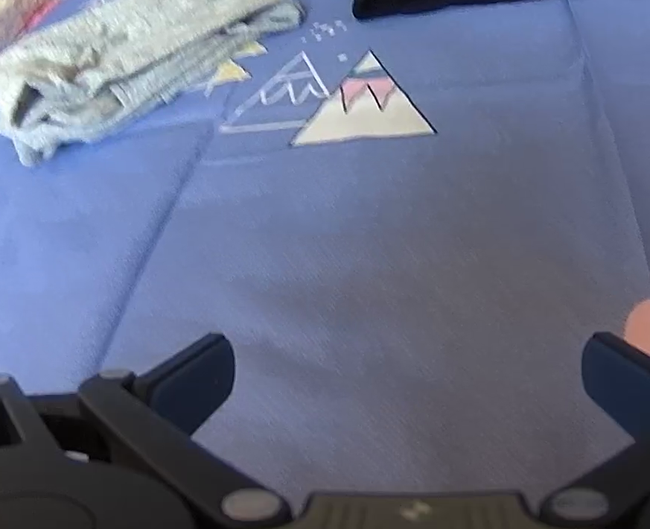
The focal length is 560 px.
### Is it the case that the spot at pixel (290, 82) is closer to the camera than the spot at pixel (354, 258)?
No.

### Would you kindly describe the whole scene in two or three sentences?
A blue fabric surface printed with triangular mountain shapes fills most of the view. A bundle of light grey cloth lies at the upper left, and part of a dark item shows at the top edge. The two dark jaws of a gripper reach in from the bottom corners, with nothing held between them.

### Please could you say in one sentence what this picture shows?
The picture shows an open black gripper over a blue cloth with a mountain design, with a grey piece of fabric lying at the upper left.

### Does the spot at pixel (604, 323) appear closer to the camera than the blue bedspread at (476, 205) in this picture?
Yes.

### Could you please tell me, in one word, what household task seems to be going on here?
Laundry

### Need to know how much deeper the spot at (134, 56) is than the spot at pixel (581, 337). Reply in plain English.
20.5 centimetres.

